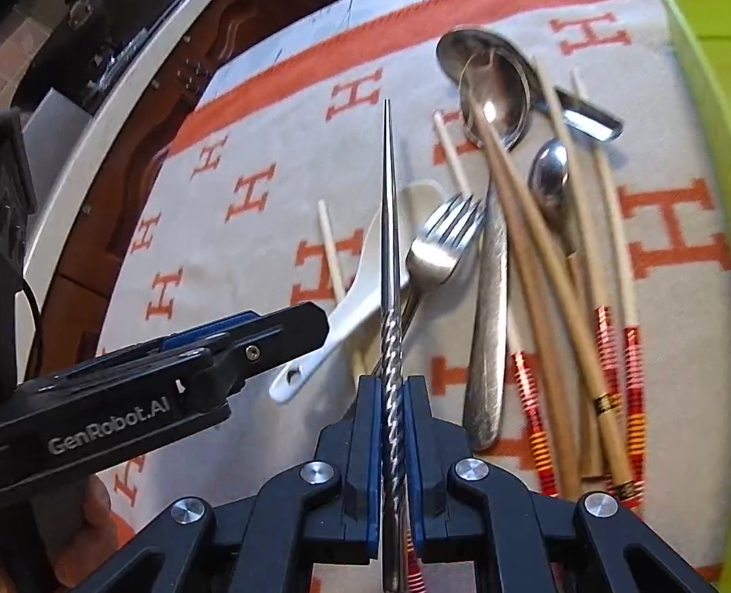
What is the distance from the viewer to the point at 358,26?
13.46 inches

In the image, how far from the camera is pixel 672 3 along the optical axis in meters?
0.12

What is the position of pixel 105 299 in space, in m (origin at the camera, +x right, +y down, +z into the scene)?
(-0.349, 0.006, 0.479)

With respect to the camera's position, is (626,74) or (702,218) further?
(626,74)

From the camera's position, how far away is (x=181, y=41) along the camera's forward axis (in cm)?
58.5

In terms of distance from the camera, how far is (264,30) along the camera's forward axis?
785 millimetres

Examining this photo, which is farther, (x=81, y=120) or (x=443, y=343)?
(x=81, y=120)

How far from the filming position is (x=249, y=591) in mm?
48

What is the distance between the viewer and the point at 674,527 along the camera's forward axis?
9.7 cm

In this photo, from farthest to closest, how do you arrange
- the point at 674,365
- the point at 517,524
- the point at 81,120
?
the point at 81,120, the point at 674,365, the point at 517,524

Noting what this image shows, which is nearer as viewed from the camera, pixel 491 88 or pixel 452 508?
pixel 452 508

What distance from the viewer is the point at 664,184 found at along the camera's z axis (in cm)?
14.3

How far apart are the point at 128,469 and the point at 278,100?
347 millimetres

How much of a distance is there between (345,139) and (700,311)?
0.23m

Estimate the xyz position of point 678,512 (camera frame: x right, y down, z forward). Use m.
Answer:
(0.107, 0.076, 0.099)

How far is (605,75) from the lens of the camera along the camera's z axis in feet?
0.58

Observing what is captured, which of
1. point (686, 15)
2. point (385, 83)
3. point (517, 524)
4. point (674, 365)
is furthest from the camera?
point (385, 83)

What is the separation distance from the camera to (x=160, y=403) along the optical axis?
9.5 centimetres

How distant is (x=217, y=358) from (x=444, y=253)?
0.339ft

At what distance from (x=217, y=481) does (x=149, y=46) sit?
25.47 inches

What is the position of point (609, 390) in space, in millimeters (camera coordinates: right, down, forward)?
(83, 33, 123)

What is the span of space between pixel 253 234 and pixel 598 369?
23.4 centimetres

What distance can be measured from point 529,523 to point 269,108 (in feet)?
1.26
